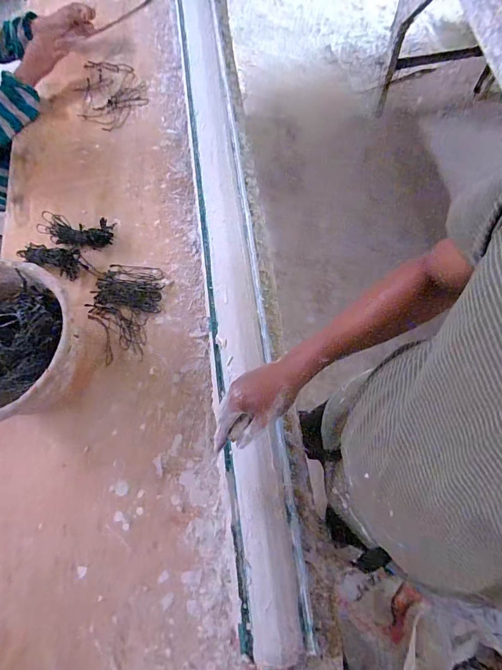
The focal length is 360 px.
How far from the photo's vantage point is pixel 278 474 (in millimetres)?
602

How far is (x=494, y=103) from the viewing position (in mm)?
1902

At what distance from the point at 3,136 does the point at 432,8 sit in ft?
7.739

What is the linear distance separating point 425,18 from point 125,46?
195.8 centimetres

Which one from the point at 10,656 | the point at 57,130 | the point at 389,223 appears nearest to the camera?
the point at 10,656

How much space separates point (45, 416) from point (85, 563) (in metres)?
0.271

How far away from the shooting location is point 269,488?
1.940 feet

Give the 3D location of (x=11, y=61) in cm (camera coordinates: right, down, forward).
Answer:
(-68.5, -78.1, 103.0)

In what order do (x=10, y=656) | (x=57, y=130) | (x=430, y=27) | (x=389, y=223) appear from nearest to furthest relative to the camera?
(x=10, y=656), (x=57, y=130), (x=389, y=223), (x=430, y=27)

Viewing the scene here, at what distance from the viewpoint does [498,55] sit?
102.8 centimetres

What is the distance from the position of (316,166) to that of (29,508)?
1.898 m

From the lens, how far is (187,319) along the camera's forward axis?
74.8 centimetres

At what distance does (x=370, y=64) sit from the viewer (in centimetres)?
209.3

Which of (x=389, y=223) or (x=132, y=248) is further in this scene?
(x=389, y=223)

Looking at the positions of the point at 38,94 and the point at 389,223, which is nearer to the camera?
the point at 38,94

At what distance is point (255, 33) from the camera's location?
219.9 centimetres

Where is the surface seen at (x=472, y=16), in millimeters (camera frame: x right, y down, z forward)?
(693, -997, 1127)

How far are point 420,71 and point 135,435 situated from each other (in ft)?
7.935

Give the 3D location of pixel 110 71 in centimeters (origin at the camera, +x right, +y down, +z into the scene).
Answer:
(-39.7, -74.2, 101.4)

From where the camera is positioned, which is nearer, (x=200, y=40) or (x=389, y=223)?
(x=200, y=40)

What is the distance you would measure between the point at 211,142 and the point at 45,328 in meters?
0.568

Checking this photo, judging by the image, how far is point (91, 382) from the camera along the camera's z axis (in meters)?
0.715

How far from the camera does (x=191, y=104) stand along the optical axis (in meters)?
0.901
